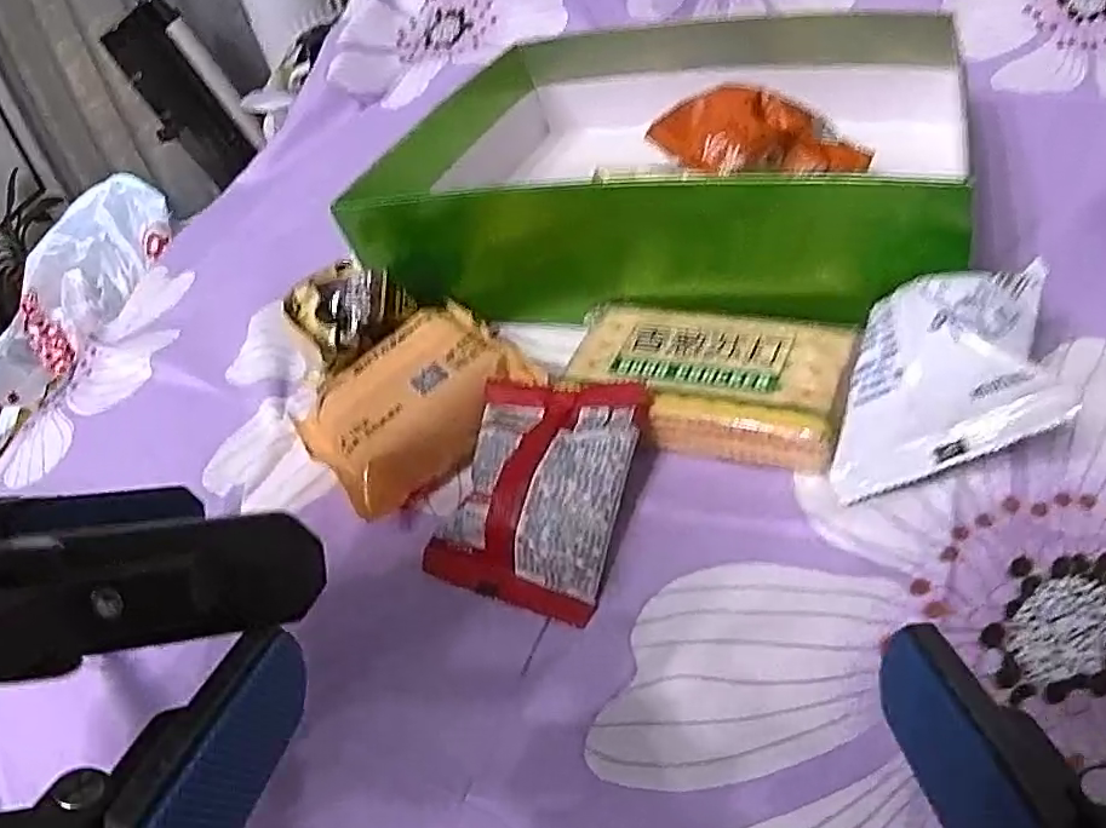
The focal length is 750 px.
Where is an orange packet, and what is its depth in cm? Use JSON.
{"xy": [750, 131], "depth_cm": 31.2}
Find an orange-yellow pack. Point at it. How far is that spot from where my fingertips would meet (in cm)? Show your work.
Where the fingertips would meet: pixel (610, 629), depth ≈ 12.9 cm
Orange-yellow pack: pixel (406, 396), depth ≈ 26.9 cm
Ahead = object depth - fingertip depth = 26.9 - 12.9 = 14.0 cm
Right of the fingertips ≈ -7.4 cm
Down from the fingertips ≈ -4.7 cm
Straight-line distance = sqrt(ahead^2 + right^2 + down^2) = sqrt(14.0^2 + (-7.4)^2 + (-4.7)^2) = 16.5 cm
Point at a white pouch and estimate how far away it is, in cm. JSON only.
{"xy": [957, 386], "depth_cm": 19.1}
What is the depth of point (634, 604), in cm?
21.2
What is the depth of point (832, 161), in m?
0.32
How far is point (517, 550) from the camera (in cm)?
22.3
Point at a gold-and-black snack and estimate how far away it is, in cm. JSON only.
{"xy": [341, 308], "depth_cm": 29.0}
